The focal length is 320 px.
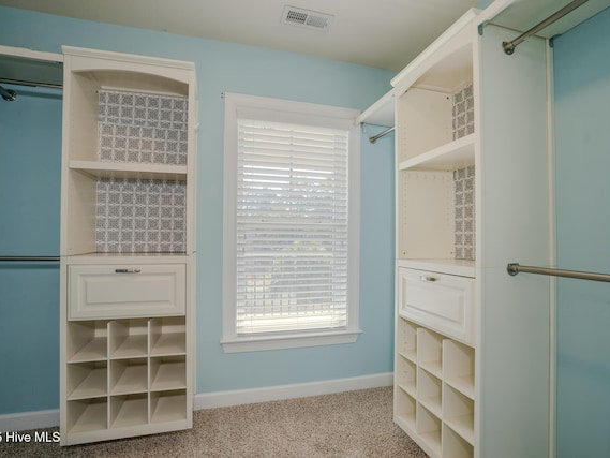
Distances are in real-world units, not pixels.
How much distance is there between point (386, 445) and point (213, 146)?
2183 millimetres

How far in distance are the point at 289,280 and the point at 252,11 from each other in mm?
1788

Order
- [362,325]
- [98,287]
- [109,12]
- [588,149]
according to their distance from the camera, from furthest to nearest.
1. [362,325]
2. [109,12]
3. [98,287]
4. [588,149]

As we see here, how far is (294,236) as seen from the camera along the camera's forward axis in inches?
95.7

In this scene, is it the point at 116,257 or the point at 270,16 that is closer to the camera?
the point at 116,257

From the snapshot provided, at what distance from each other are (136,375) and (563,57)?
2766 millimetres

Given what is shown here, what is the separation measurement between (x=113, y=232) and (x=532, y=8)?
2.45 metres

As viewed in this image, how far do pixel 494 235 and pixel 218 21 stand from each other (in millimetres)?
2053

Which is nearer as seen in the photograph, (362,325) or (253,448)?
(253,448)

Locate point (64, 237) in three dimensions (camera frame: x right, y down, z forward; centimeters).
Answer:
(-124, 4, 166)

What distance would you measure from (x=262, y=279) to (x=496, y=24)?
6.41 ft

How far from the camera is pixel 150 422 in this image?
1756 millimetres

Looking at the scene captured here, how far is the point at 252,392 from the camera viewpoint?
7.62 ft

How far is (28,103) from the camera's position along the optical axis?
6.49 feet

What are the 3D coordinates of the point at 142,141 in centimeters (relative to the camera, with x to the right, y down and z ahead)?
(-107, -58, 212)

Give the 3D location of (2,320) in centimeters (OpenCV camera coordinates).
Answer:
(-183, 55, 195)

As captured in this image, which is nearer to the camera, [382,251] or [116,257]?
[116,257]

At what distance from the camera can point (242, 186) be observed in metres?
2.33

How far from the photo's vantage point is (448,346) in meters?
1.58

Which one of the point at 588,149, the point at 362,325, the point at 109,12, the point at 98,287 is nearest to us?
the point at 588,149

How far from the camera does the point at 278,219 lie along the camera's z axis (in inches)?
94.5

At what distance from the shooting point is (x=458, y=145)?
149cm

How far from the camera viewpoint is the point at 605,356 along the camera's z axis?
52.1 inches
